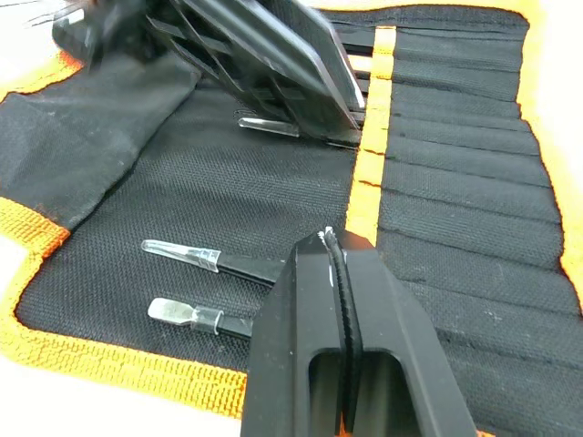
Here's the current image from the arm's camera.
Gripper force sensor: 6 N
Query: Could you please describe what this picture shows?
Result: A black fabric tool roll with orange edging lies open on a white surface, holding a few slim tools with clear-covered tips, while black gripper parts reach over it.
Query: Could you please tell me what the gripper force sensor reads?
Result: The gripper force sensor reads 6 N.
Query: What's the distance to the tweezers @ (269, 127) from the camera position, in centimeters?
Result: The depth is 14.2 cm.
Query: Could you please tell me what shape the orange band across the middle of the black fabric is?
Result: It is a long, narrow strip.
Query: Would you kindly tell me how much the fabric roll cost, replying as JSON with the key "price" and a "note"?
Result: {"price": null, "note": "I'm sorry, but the price can't be told from the photo."}
